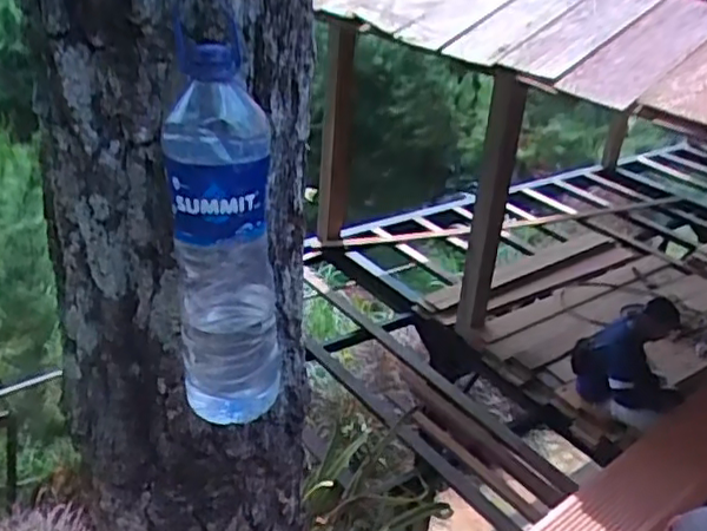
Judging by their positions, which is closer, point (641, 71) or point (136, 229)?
point (136, 229)

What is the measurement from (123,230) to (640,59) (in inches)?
21.24

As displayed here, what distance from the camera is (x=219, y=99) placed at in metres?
0.524

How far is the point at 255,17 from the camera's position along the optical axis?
576 mm

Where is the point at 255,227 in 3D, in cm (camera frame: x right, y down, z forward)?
(-7.6, -3.0, 55.8)

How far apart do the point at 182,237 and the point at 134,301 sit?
0.135 m

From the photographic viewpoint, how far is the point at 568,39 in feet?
2.668

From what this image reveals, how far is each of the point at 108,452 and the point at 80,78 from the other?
356 mm

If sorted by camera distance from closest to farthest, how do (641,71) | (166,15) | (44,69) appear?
(166,15) → (44,69) → (641,71)

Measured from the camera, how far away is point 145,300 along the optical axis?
0.657 m

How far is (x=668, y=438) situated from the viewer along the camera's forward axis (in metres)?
0.738

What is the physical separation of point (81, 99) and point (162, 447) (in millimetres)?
337

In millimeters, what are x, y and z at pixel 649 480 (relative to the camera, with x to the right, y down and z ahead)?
(283, 205, 691)

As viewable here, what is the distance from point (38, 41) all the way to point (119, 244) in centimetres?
17.8

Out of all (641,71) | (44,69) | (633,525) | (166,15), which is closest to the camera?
(166,15)

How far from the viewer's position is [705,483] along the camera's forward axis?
69.8 centimetres

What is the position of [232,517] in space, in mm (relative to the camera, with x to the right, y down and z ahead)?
(-130, 270, 778)

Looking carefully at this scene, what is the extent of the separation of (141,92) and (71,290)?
0.751 feet

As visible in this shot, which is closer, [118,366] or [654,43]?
[118,366]

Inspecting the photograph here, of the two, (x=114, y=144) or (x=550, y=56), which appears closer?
(x=114, y=144)

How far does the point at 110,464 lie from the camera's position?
2.329 feet

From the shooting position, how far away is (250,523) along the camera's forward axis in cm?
80.5

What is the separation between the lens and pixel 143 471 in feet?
2.342
